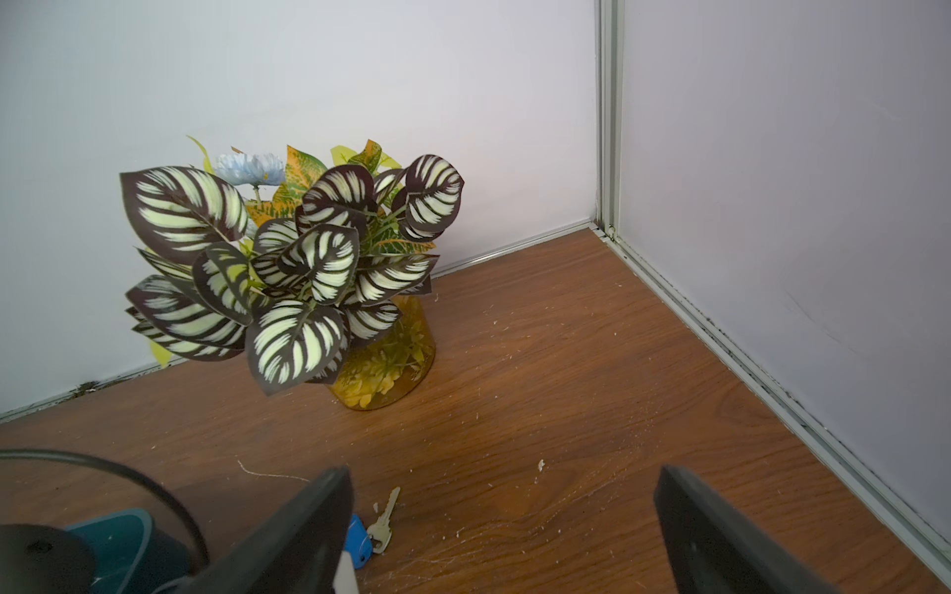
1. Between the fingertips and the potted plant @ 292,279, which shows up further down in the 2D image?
the fingertips
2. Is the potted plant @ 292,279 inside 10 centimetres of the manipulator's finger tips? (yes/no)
no
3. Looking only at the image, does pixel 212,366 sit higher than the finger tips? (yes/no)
yes
